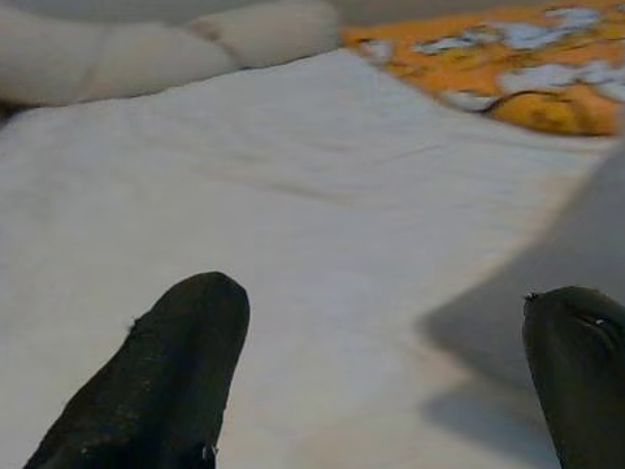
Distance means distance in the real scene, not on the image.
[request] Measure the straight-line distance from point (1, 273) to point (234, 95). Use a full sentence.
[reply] Point (1, 273) and point (234, 95) are 51 cm apart.
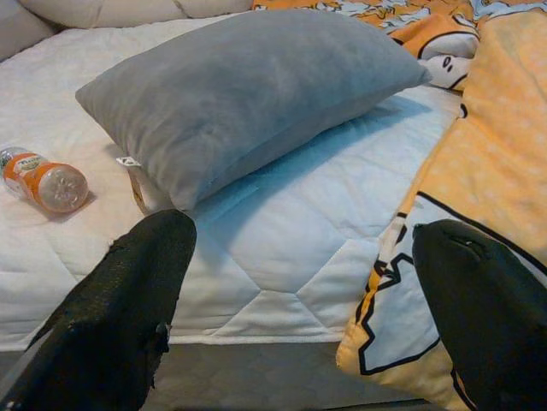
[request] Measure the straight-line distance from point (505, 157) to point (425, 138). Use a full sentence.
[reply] Point (505, 157) and point (425, 138) are 11 cm apart.
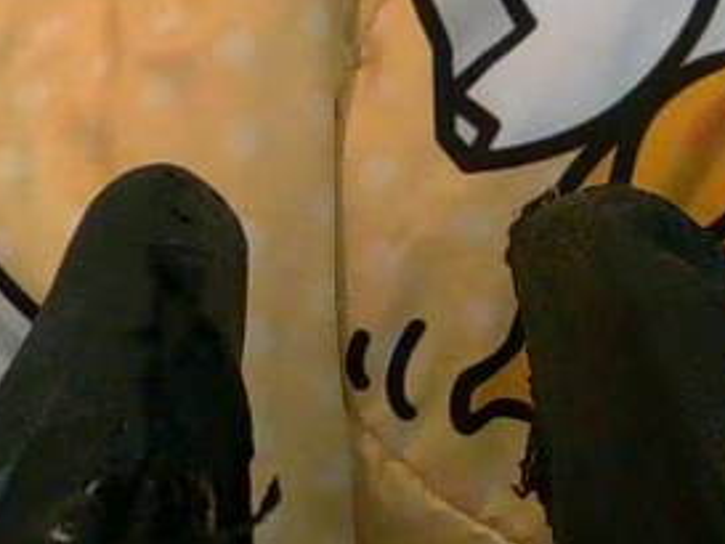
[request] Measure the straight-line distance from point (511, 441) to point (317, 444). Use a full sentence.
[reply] Point (511, 441) and point (317, 444) are 5 cm apart.
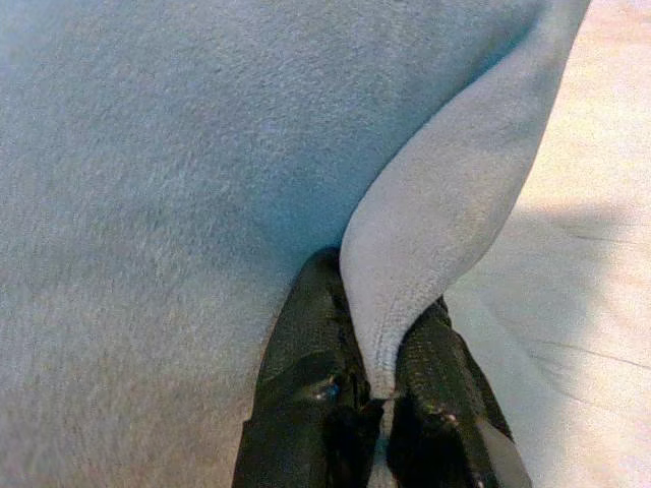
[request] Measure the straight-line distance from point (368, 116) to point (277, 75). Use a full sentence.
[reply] Point (368, 116) and point (277, 75) are 2 cm apart.
